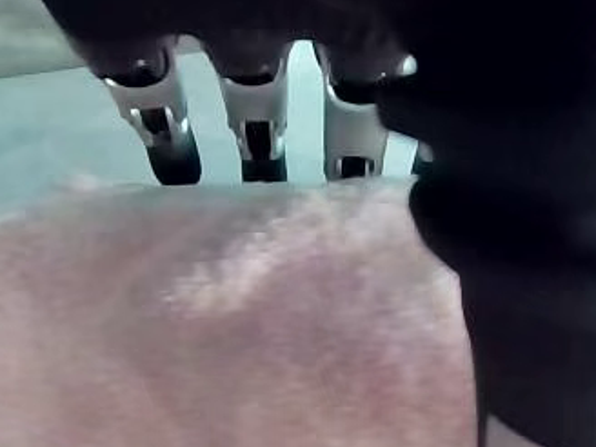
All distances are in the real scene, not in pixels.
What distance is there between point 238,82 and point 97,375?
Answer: 0.083 m.
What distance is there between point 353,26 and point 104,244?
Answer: 0.102 m.
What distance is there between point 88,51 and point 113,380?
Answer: 0.080 m.
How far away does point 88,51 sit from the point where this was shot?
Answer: 0.104 m.
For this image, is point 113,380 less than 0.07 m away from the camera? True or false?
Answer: False.
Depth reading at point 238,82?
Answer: 0.138 m.
